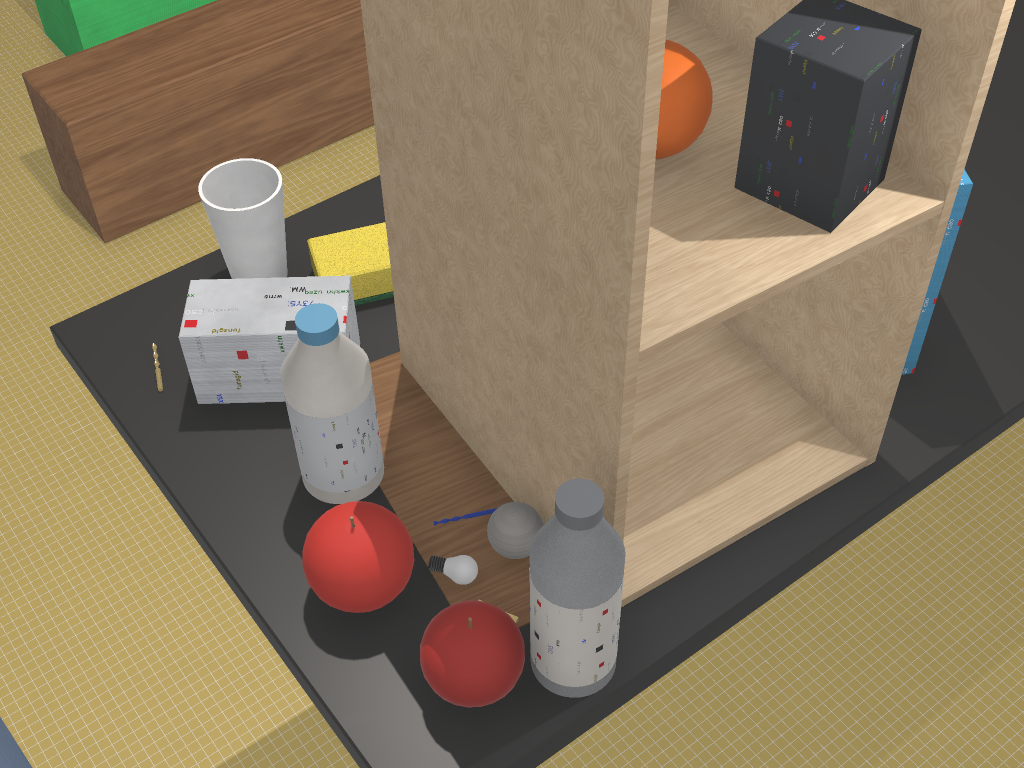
Q: is the bottle at column 575, row 593 nearer to camera compared to the cup at column 249, row 227
A: yes
Q: is the box at column 824, row 108 nearer to camera compared to the point at column 812, row 731
A: yes
Q: is the point at column 534, row 100 nearer to camera compared to the point at column 348, row 14
A: yes
Q: Camera-to-point at column 959, row 423 range?
A: about 106.5 centimeters
Q: Find the distance between the point at column 413, row 270 and the camera.
A: about 99.3 centimeters
Q: Where along the depth axis is the point at column 856, row 367, counting from the camera?
A: about 99.0 centimeters
Q: i need the depth for the point at column 222, row 232
A: about 112.3 centimeters
